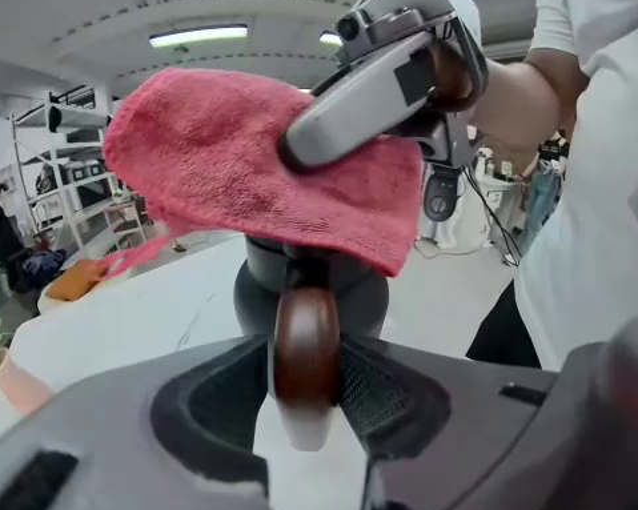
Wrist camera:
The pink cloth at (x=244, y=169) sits 90 millimetres from the camera.
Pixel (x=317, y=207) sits 103 millimetres from the camera.
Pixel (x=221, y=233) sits 2417 millimetres from the camera.
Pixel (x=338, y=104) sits 87 millimetres from the camera.
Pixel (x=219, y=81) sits 72 millimetres from the camera.
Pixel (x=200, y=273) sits 422 millimetres from the camera.
